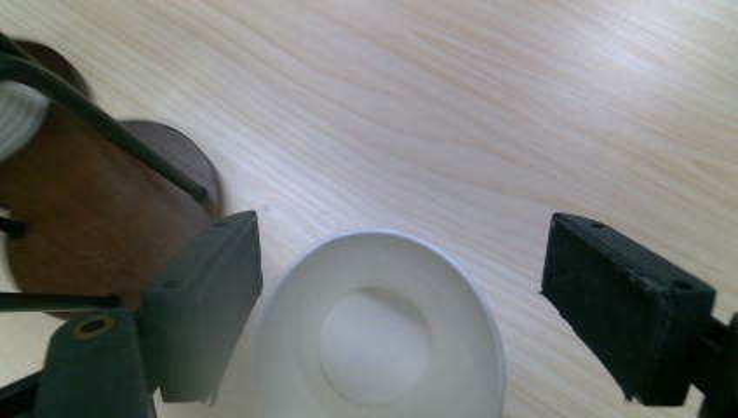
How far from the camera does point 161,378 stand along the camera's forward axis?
0.219ft

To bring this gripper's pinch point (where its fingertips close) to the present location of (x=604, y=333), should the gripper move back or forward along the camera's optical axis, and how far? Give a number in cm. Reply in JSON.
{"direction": "back", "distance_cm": 3.5}

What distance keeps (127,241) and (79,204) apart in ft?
0.113

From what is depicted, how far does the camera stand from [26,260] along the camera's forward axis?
184 mm

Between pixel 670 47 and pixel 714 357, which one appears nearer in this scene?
pixel 714 357

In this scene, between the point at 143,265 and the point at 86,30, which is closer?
the point at 143,265

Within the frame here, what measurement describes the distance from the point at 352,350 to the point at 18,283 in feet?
0.538

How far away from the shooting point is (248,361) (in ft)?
0.588

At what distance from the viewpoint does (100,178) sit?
0.195m

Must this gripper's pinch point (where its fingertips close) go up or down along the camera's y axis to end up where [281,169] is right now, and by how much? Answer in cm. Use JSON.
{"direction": "up", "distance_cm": 2.8}

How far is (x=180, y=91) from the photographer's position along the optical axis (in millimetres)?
225

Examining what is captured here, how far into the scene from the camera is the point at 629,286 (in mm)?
70

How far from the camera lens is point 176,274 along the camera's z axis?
0.224 feet

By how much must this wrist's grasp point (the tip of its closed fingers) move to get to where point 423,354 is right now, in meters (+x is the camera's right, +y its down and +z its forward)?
(0.018, 0.063, 0.067)

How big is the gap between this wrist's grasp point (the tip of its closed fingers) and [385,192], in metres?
0.093

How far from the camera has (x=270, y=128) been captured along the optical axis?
0.217 m

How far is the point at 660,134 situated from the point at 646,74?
0.135 ft

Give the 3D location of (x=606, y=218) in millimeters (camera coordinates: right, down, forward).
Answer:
(126, 5, 199)

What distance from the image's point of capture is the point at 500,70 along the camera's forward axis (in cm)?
22.8

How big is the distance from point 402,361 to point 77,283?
0.160m

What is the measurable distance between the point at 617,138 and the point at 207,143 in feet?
0.762

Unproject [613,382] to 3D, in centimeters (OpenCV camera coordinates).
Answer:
(11.5, 8.1, 17.5)

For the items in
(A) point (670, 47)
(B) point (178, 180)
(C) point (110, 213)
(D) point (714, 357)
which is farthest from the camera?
(A) point (670, 47)

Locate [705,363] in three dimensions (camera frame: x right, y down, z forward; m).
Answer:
(0.055, 0.025, 0.062)

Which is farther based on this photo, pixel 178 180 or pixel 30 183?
pixel 30 183

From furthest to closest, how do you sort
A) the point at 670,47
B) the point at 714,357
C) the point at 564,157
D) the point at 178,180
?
the point at 670,47, the point at 564,157, the point at 178,180, the point at 714,357

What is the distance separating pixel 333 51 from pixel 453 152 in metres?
0.097
